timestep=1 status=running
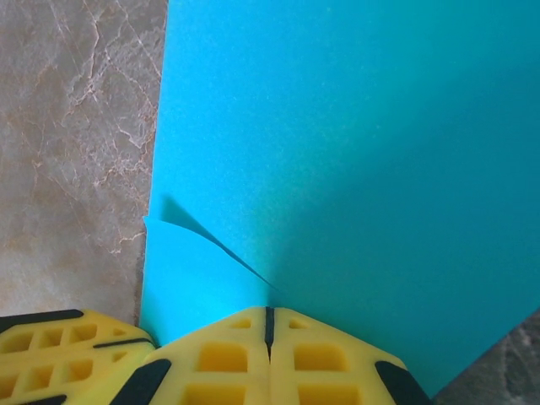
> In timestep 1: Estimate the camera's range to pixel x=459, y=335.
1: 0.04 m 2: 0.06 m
2
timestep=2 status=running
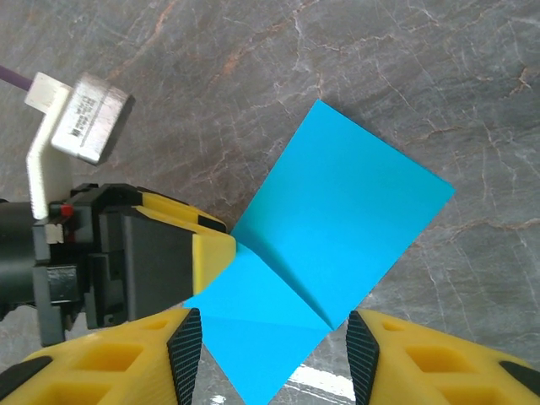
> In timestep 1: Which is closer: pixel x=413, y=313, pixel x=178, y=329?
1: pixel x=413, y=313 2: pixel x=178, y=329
1
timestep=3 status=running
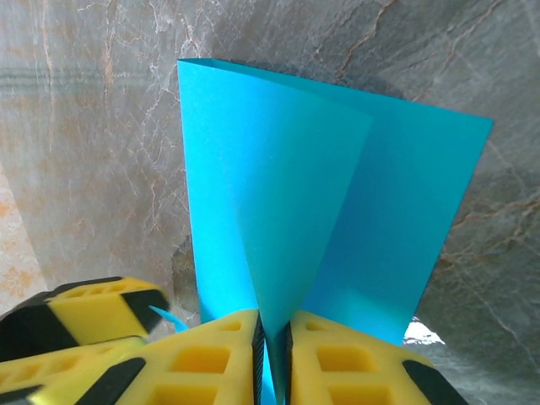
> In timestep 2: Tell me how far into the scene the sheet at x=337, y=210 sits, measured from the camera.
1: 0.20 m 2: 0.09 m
1
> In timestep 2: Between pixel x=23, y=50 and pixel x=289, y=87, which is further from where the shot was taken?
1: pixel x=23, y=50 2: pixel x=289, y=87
1
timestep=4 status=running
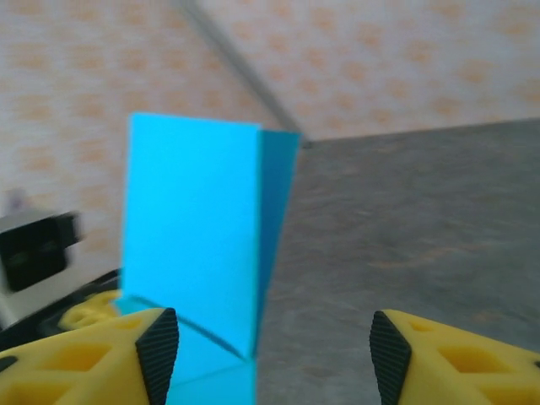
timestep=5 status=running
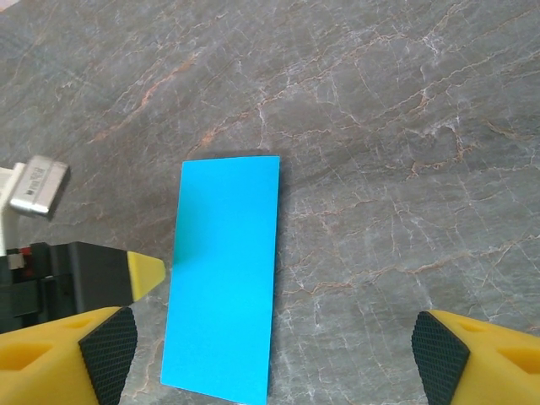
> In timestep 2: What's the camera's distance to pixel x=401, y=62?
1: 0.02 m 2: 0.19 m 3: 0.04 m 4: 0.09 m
2
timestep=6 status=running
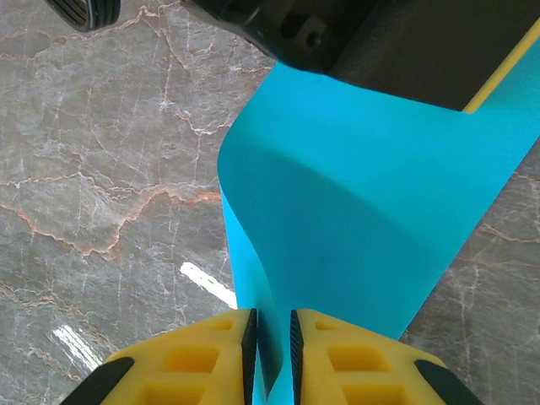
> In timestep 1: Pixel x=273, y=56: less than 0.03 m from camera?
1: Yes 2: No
2
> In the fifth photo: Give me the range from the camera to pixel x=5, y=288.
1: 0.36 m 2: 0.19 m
2
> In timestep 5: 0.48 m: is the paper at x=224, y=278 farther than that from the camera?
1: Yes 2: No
2
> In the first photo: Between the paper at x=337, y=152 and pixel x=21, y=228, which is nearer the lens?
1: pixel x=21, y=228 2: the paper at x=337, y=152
2
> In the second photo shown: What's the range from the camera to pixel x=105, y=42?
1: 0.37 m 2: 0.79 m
1
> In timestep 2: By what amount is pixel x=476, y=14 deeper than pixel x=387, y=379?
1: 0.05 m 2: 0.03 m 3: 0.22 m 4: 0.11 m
4
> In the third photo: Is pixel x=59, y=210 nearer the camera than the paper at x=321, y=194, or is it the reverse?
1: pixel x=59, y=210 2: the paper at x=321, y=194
2
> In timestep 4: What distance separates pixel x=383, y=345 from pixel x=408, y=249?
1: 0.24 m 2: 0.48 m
2
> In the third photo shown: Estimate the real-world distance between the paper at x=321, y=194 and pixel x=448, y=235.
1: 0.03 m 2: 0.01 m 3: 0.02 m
1
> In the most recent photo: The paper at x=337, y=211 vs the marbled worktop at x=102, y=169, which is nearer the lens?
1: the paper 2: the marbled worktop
1
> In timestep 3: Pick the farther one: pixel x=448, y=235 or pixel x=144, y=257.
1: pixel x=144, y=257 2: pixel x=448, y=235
1
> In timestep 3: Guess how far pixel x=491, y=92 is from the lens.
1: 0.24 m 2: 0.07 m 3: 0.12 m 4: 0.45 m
2
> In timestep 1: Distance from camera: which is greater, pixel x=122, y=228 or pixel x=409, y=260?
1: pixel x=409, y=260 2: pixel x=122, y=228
2
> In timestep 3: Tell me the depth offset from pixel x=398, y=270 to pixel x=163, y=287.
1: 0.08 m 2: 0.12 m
2
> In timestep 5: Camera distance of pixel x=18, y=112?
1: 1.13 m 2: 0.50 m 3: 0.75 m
2
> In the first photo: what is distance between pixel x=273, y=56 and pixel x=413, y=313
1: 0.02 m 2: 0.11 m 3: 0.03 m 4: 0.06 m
4
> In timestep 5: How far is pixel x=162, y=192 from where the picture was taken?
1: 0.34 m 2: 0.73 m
1
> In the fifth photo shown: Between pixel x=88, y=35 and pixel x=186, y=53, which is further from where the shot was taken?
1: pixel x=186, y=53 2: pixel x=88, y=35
2
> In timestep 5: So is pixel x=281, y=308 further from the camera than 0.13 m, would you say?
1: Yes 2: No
1
